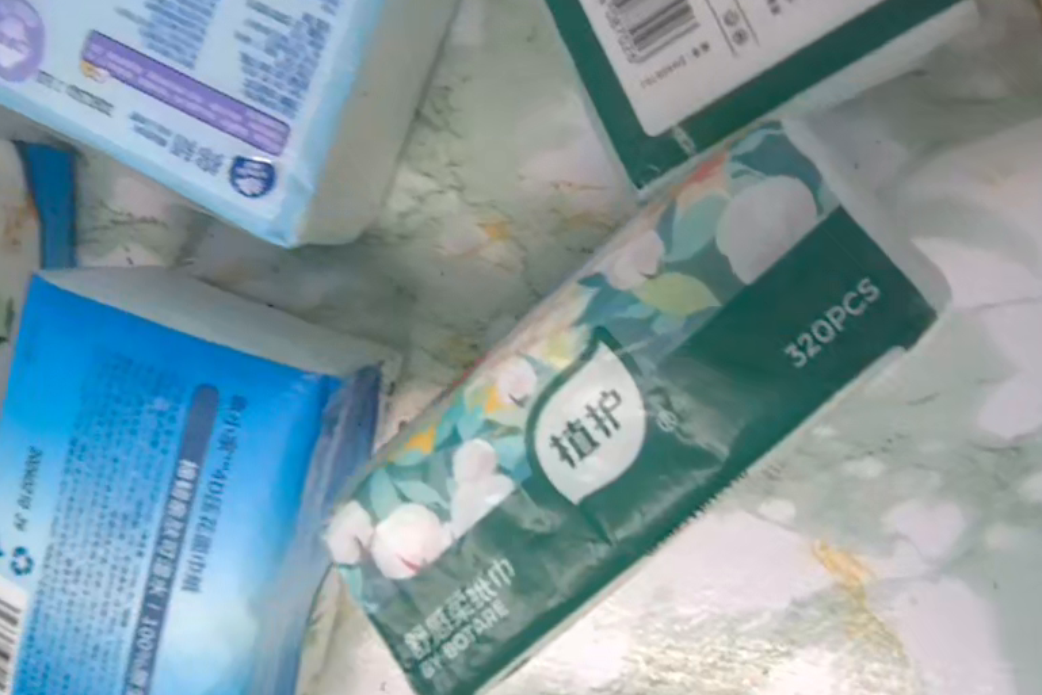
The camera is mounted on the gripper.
I need to know whether the green pack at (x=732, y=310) is narrow enough for fingers that open to 10 cm. Is it? (Y/N)
Y

Right or left? Which way must the green pack be moved for it to appear horizontally centred in the photo?
left

